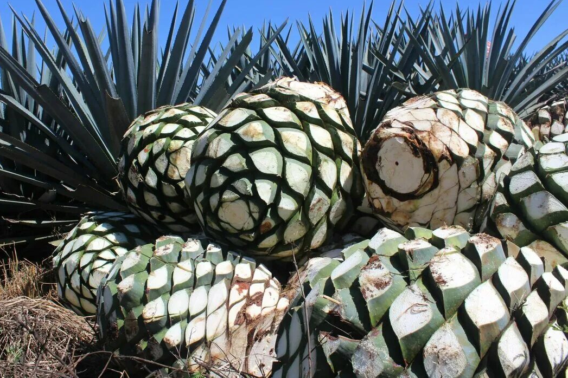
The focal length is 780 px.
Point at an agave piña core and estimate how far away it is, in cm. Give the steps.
Pixel: (277, 170)
Edges: (219, 240), (338, 93)
Size in pixels = √((338 - 219)² + (240 - 93)²) = 189 px
True size ≈ 50.0 cm
Distance = focal length · true size / size in pixels = 780 · 50.0 / 189 = 206.3 cm
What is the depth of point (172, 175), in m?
2.321
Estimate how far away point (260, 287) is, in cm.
198.0
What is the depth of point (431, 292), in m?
1.518
